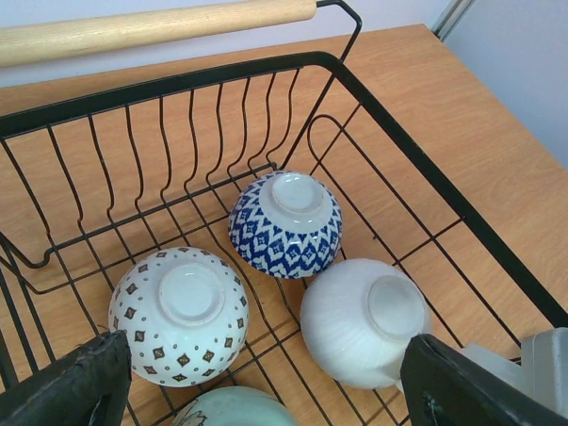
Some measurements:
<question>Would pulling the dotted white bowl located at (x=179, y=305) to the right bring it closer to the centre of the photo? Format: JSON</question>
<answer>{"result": "yes"}</answer>
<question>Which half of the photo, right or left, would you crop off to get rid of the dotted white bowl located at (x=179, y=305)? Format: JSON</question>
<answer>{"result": "left"}</answer>
